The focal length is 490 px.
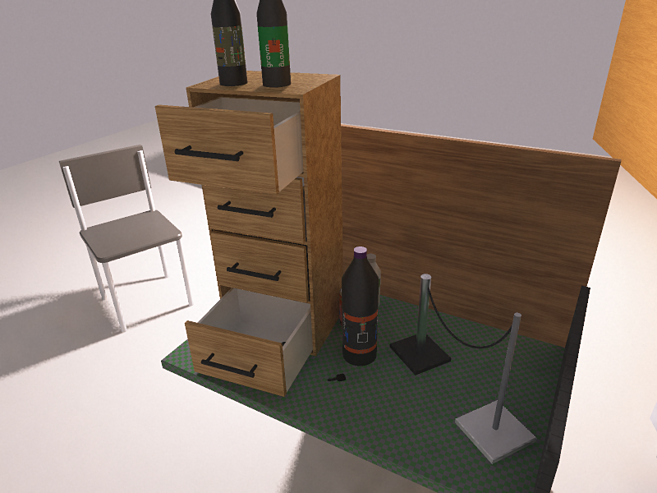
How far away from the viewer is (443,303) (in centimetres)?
171.1

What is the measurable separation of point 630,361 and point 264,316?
6.311ft

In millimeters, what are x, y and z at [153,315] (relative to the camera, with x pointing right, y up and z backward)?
(-979, -387, -2756)

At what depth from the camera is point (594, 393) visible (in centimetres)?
217.3

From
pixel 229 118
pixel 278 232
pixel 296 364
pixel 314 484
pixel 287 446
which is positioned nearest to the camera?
pixel 229 118

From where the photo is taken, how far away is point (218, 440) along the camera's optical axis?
2009mm

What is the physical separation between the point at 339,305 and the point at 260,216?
38.6 cm

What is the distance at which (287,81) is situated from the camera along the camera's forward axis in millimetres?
1030

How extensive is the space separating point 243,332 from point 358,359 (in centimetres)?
33.4

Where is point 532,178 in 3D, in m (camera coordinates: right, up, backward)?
(0.569, 0.189, -1.377)

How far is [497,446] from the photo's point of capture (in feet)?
3.298

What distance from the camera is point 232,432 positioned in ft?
6.693

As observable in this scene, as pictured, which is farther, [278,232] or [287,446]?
[287,446]

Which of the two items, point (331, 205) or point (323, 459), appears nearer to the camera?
point (331, 205)

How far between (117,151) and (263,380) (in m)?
1.966

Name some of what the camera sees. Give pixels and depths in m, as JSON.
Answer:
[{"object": "bottle", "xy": [360, 310], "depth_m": 1.158}]

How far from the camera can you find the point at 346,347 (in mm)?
1236

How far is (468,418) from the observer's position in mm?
1069
